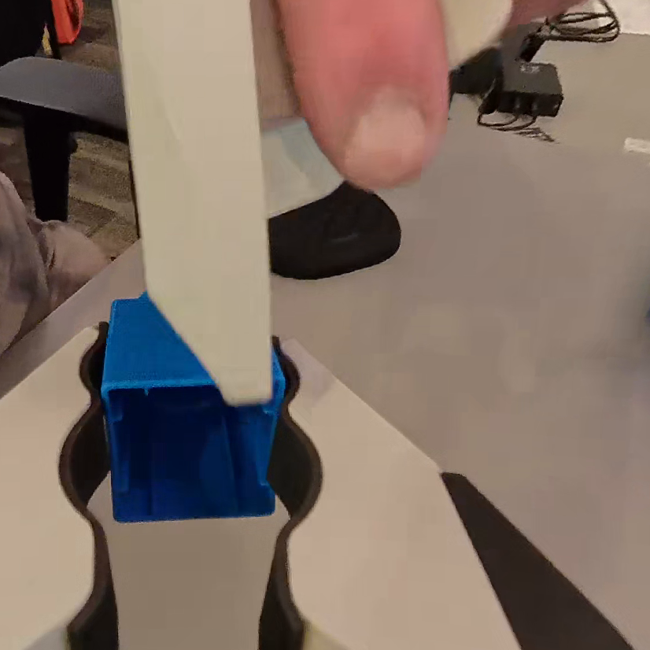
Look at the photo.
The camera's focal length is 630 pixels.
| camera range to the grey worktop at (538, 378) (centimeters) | 45 |
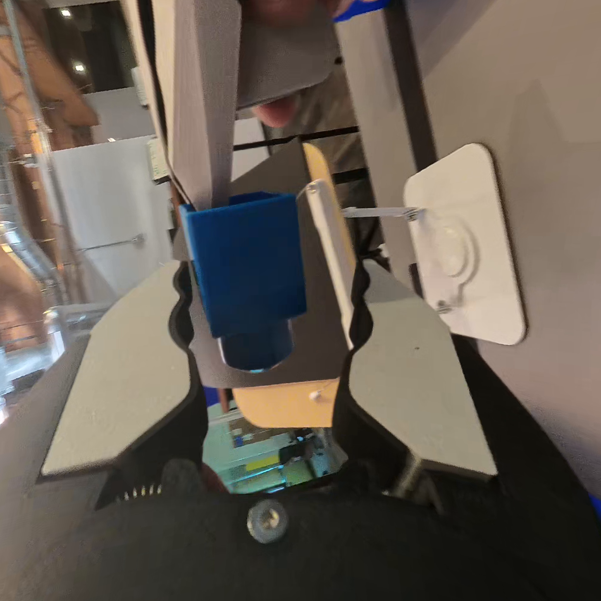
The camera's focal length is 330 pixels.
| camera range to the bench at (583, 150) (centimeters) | 28 |
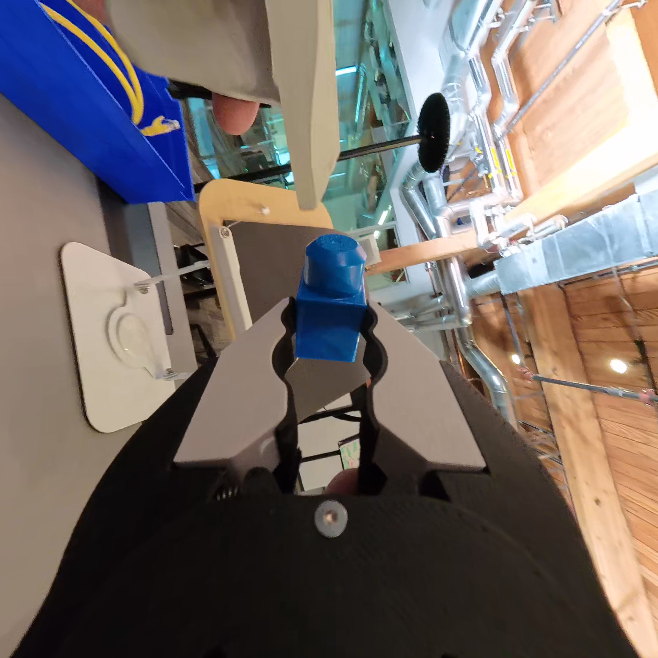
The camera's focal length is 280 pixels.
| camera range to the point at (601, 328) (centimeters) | 251 |
